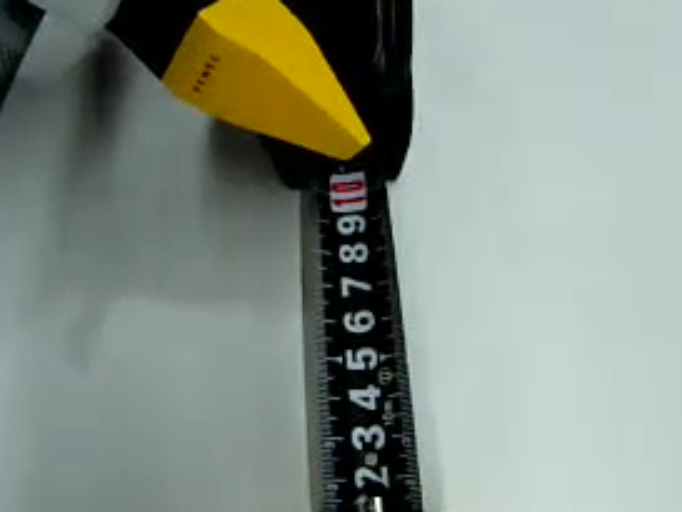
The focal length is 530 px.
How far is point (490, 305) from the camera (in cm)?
14.7
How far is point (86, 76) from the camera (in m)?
0.191
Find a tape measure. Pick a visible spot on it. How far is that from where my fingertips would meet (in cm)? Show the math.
Where the fingertips would meet: pixel (393, 501), depth ≈ 12.5 cm
Tape measure: pixel (368, 480), depth ≈ 11.0 cm
Ahead = object depth - fingertip depth = 11.0 - 12.5 = -1.5 cm
Right of the fingertips ≈ -0.6 cm
Down from the fingertips ≈ -1.3 cm
Straight-line distance = sqrt(ahead^2 + right^2 + down^2) = sqrt((-1.5)^2 + (-0.6)^2 + (-1.3)^2) = 2.1 cm
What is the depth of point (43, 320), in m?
0.148
